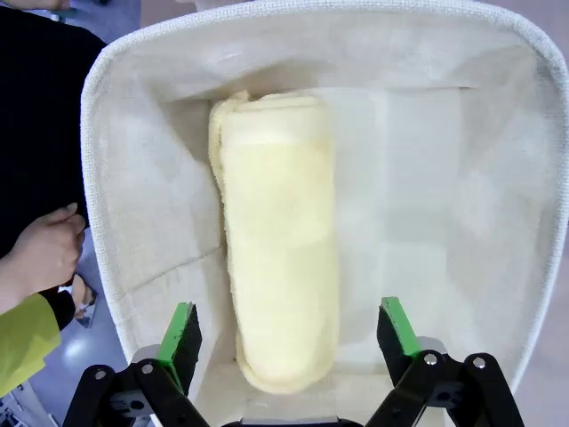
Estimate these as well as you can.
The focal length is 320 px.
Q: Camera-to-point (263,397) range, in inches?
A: 9.4 in
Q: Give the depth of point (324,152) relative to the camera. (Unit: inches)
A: 7.5 in
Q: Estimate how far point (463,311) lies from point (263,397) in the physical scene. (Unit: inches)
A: 6.8 in
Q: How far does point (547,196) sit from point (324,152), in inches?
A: 5.0 in
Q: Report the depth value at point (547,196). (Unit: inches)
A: 4.2 in
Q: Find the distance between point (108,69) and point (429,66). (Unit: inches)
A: 6.4 in
